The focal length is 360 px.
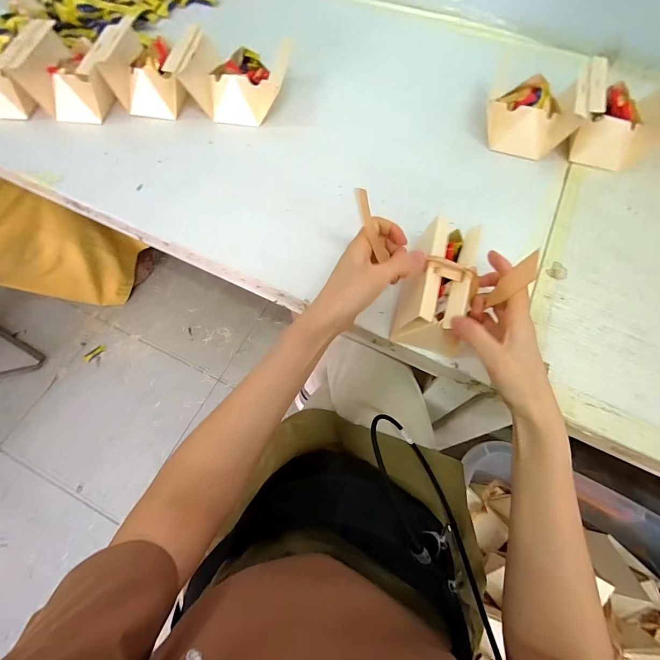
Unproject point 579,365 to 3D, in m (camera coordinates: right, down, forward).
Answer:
(0.275, 0.039, 0.394)

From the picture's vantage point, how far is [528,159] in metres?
0.526

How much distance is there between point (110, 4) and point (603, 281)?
942 millimetres

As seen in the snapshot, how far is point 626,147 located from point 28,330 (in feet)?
5.190

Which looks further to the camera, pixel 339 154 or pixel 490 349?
pixel 339 154

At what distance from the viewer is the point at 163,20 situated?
67.9 cm

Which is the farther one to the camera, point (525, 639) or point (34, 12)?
point (34, 12)

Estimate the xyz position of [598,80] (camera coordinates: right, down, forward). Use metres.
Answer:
(0.370, -0.344, 0.493)

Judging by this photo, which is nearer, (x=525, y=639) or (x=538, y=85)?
(x=525, y=639)

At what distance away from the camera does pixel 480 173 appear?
516 mm

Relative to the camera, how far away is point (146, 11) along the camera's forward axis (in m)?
0.674

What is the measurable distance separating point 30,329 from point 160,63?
1059 mm

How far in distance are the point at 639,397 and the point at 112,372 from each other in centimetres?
123.7

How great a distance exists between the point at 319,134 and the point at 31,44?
16.76 inches

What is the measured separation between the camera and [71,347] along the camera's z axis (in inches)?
44.56

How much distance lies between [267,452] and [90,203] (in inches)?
16.55

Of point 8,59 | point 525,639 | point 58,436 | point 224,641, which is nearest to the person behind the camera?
point 224,641

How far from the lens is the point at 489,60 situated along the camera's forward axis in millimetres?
569

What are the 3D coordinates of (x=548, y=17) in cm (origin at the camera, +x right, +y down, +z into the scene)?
(103.3, -147.8, 169.0)

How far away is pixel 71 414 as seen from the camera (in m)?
1.041

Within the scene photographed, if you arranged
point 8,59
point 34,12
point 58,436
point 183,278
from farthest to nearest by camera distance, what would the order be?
point 183,278 > point 58,436 > point 34,12 > point 8,59

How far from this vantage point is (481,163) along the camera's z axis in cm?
52.2

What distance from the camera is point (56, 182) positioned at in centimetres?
48.7
